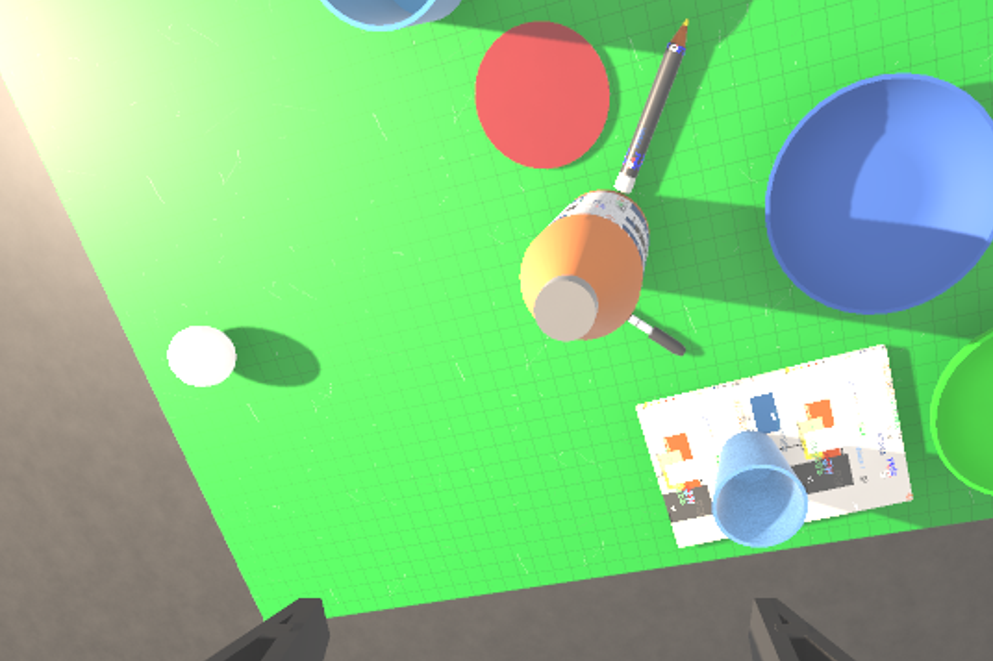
Q: Before approaching the marker, how far must I move horizontally and vertically to be lined up? I need it in mm. Roughly is fine.
A: right 54 mm; up 37 mm
Q: Check whether the plug sits less than 300 mm away from the jaw tips.
A: nope
Q: Suppose you drive the end effector forward by 650 mm. Would you still come up short of the marker?
A: nope
